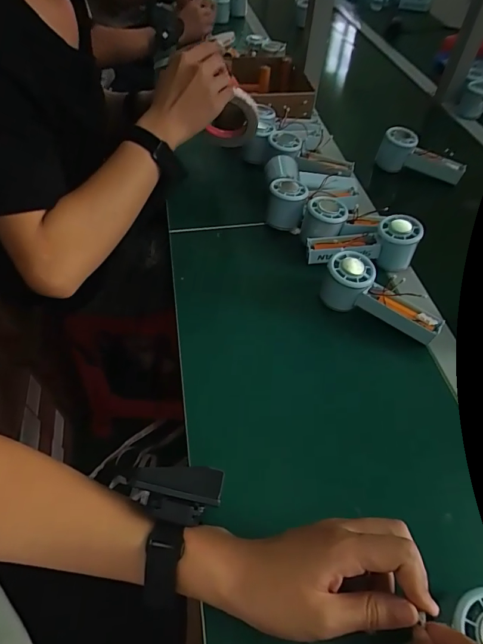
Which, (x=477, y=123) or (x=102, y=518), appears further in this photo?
(x=477, y=123)

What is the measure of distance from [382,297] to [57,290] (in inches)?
14.94

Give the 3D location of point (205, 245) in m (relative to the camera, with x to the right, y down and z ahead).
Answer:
(-0.055, -0.115, 0.596)

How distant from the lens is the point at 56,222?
0.419 m

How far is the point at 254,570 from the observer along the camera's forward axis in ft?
0.911

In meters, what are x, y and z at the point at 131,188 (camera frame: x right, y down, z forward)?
(-0.130, -0.158, 0.464)

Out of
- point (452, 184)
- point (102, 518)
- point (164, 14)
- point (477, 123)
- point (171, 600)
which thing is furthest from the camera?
point (164, 14)

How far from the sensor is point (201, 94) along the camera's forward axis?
1.562 ft

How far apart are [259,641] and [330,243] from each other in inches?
17.35

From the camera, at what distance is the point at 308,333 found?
1.762 ft

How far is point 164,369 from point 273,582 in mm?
686

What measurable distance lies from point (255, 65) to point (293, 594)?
0.953 meters

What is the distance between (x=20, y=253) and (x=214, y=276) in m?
0.247

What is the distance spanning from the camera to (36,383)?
3.006 feet

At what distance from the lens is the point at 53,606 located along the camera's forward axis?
47.1 cm

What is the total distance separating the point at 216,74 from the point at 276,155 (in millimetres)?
183

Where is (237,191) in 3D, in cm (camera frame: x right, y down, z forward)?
(-0.9, -25.3, 76.0)

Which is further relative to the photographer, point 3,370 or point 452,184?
point 3,370

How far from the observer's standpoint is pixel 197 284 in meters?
0.554

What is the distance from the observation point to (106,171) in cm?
45.1

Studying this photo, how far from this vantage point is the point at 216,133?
653mm

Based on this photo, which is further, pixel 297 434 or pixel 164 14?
pixel 164 14

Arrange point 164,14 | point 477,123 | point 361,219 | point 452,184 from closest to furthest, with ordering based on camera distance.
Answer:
point 361,219
point 452,184
point 477,123
point 164,14
